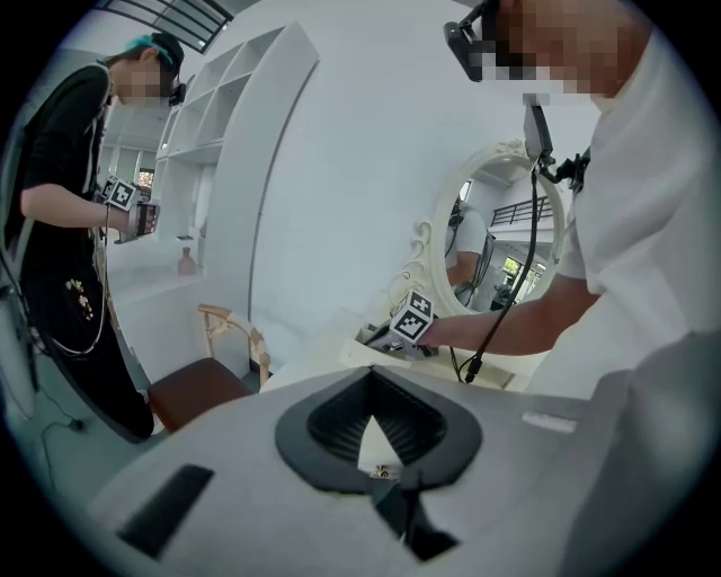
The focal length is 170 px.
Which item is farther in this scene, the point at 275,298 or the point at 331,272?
the point at 275,298

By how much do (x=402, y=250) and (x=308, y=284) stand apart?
442 mm

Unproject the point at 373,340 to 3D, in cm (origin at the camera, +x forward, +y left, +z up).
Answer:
(44.0, -2.4, -14.2)

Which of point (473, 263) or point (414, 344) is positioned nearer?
point (414, 344)

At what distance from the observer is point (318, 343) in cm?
49.1

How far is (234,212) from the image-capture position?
58.9 centimetres

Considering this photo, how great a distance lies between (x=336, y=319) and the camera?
643 mm

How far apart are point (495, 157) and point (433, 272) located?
1.608 ft

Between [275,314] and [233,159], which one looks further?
[275,314]

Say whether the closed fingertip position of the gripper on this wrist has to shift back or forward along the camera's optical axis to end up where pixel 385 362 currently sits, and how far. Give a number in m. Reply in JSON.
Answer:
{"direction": "forward", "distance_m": 0.301}

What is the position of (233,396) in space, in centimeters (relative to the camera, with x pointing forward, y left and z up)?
(52.7, 54.0, -44.9)

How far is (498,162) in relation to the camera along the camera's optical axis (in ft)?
1.423

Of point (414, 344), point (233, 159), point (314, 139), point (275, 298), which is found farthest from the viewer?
point (275, 298)

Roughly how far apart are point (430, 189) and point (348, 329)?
1.910 feet

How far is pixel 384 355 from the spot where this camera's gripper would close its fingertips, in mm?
333

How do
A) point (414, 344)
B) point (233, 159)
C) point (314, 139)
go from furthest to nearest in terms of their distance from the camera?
point (314, 139) > point (233, 159) > point (414, 344)

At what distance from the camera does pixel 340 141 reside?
0.553 m

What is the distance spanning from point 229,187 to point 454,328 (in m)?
0.888

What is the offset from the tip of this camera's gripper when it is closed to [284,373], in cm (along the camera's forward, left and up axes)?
(24.7, 19.8, -15.1)

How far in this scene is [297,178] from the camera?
636 mm

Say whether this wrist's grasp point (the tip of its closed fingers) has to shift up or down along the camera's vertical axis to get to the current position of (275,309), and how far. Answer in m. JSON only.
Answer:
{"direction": "down", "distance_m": 0.064}

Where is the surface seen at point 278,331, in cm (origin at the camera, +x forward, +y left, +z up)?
(89.4, 49.0, -25.3)

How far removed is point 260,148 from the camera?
21.34 inches

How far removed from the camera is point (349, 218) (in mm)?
629

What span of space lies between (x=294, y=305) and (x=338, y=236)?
1.362 feet

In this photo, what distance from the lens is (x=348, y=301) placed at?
28.37 inches

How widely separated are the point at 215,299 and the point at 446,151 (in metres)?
1.139
